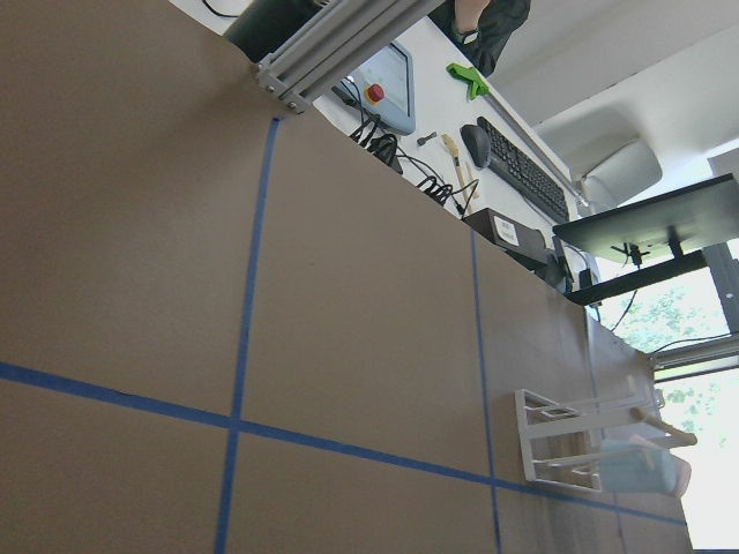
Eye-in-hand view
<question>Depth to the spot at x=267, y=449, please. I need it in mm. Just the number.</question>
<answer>433</answer>
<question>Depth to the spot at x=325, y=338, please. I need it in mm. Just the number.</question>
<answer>528</answer>
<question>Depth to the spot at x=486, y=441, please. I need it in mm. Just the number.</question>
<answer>696</answer>
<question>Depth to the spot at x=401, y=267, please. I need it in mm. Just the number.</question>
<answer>666</answer>
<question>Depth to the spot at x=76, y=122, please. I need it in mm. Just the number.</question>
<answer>406</answer>
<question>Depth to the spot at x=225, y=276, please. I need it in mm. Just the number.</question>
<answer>457</answer>
